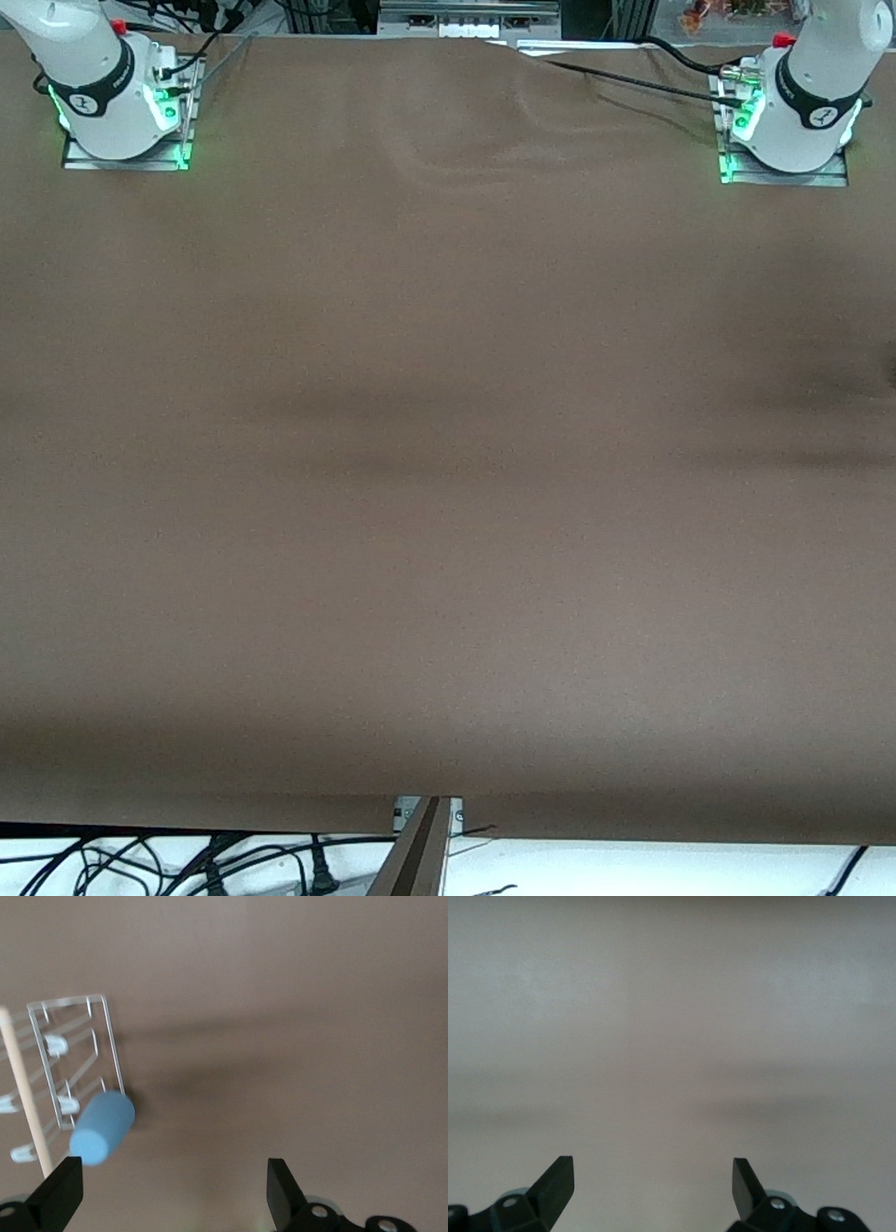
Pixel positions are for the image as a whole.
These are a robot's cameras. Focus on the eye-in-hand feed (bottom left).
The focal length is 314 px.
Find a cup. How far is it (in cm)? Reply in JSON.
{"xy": [103, 1127], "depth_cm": 43.2}
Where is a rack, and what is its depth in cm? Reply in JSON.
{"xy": [73, 1053], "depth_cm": 54.1}
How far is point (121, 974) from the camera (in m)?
0.501
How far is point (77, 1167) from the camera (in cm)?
14.7
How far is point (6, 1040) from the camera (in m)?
0.334
